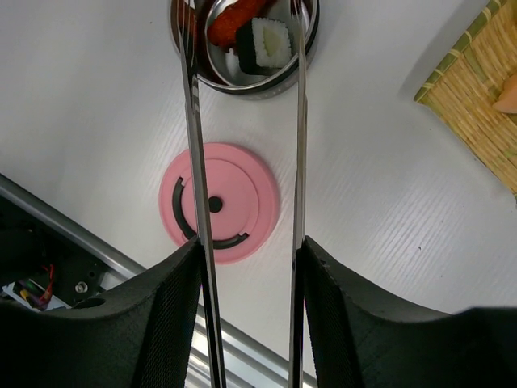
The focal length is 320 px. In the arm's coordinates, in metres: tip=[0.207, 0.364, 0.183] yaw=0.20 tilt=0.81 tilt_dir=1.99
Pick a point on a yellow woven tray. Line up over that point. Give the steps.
Yellow woven tray: pixel (464, 86)
Going straight down, the gripper lands at: (291, 202)
Gap right in the picture ≈ 0.138 m
Gap up in the picture ≈ 0.098 m
Picture right, in the arm's axes = (cos(yaw), sin(yaw)) = (cos(0.20), sin(0.20)) = (0.980, 0.199)
Picture up, in the arm's axes = (-sin(yaw), cos(yaw)) = (-0.199, 0.980)
Move = gap right × picture right + gap up × picture up = 0.138 × (0.980, 0.199) + 0.098 × (-0.199, 0.980) = (0.116, 0.124) m
New position = tip + move = (0.207, 0.364) + (0.116, 0.124) = (0.323, 0.488) m
Length of the move = √(0.116² + 0.124²) = 0.170 m
Already lined up (within 0.02 m)? 0.170 ≥ 0.02, so no
